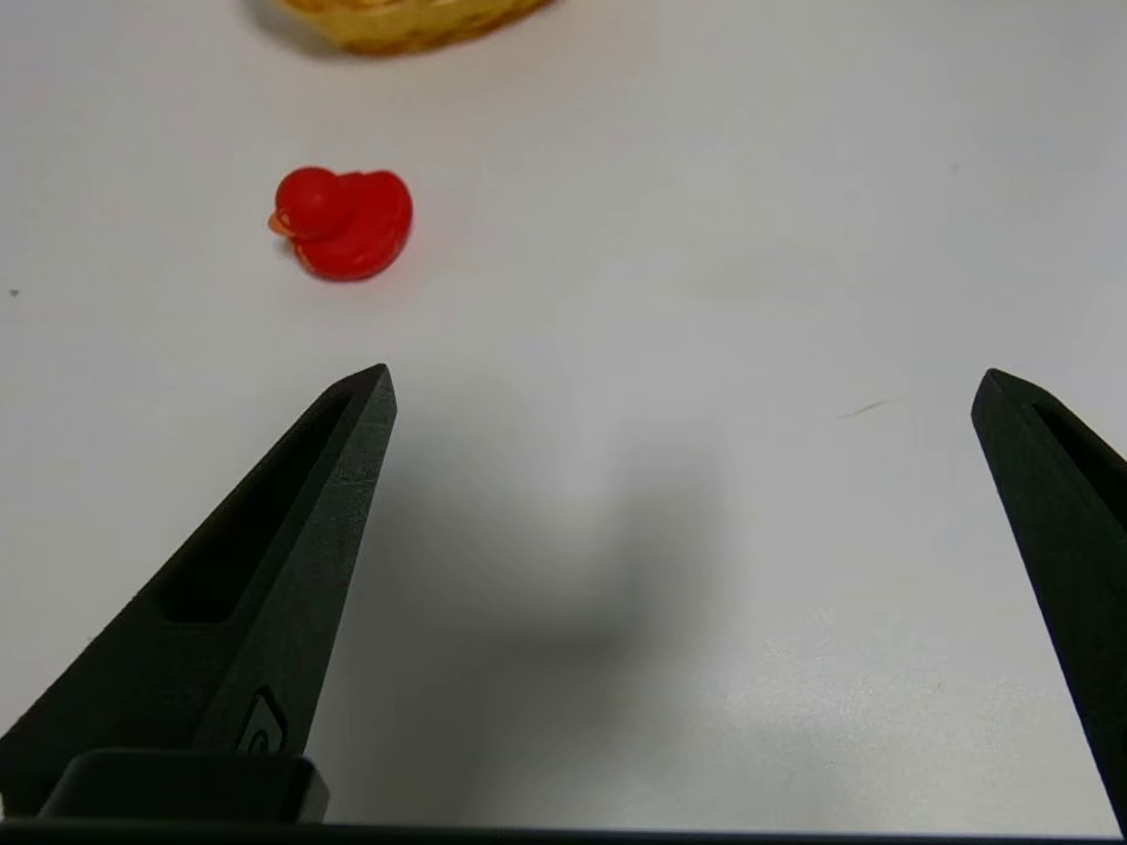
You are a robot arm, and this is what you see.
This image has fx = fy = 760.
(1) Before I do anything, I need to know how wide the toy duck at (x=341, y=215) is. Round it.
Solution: ~5 centimeters
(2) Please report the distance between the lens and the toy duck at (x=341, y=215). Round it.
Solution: ~28 centimeters
